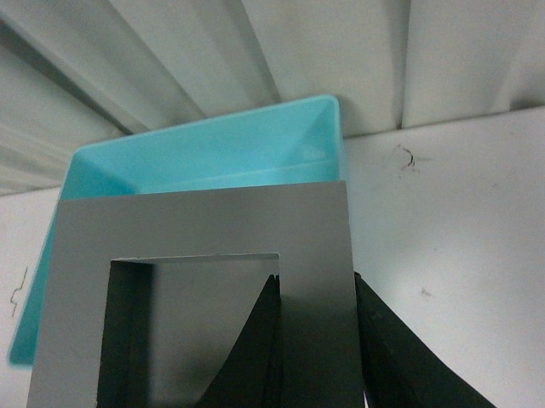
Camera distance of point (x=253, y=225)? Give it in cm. 9.6
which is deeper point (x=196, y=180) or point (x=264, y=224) point (x=196, y=180)
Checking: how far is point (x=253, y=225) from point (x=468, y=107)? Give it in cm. 33.0
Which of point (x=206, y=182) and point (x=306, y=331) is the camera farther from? point (x=206, y=182)
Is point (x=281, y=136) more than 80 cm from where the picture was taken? No
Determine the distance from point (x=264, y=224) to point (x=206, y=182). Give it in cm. 35.6
